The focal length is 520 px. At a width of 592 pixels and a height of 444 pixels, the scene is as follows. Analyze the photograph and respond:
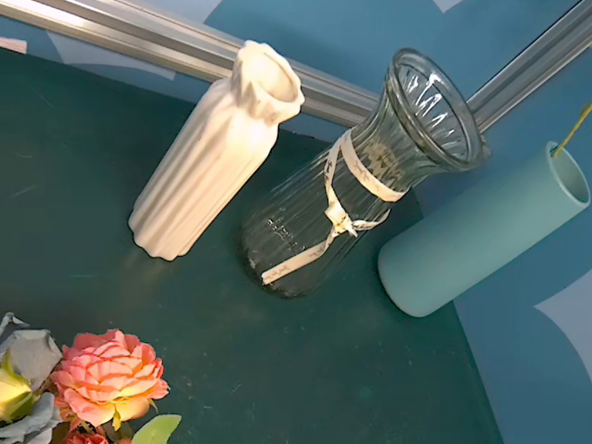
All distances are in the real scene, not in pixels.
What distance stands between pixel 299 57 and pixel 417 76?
8.22 inches

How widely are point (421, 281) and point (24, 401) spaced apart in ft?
1.477

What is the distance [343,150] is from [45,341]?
257 mm

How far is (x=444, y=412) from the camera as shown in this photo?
58.8cm

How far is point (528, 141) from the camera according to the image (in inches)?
28.60

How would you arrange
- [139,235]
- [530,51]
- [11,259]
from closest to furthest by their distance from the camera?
1. [11,259]
2. [139,235]
3. [530,51]

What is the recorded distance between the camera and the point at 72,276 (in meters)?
0.384

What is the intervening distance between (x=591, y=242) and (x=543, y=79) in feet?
0.639

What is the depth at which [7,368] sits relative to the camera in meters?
0.253

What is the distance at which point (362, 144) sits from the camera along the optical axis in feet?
1.391

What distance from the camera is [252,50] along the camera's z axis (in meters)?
0.357

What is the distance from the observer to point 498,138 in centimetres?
75.6

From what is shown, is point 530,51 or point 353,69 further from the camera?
point 530,51

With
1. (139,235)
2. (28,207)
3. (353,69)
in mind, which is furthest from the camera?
(353,69)

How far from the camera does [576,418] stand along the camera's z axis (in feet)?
2.088

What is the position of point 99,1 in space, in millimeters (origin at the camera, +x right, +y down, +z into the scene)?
(-153, -152, 431)

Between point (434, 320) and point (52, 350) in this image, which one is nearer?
point (52, 350)

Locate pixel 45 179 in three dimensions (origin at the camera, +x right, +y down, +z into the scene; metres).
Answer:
(-0.199, -0.029, 0.413)

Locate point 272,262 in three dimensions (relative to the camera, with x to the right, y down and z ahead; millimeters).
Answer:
(-23, 38, 479)

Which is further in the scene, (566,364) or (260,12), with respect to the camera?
(566,364)

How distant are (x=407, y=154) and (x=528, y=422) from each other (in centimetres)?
45.5

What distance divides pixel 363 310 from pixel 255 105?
0.305m

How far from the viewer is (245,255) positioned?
19.74 inches
